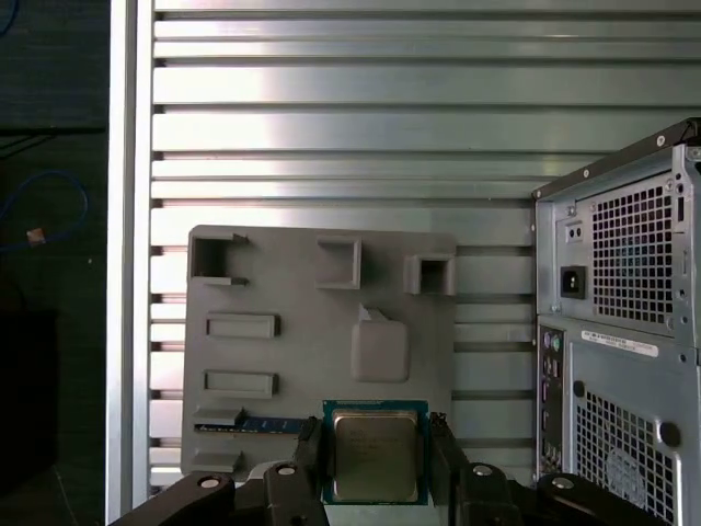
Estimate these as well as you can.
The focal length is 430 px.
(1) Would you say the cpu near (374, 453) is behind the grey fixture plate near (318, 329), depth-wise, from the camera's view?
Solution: nope
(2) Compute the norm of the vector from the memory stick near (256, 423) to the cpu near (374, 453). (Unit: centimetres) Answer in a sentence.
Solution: As the crow flies, the memory stick near (256, 423) to the cpu near (374, 453) is 21.5 cm.
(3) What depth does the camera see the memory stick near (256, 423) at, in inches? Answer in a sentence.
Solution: The depth of the memory stick near (256, 423) is 13.3 in.
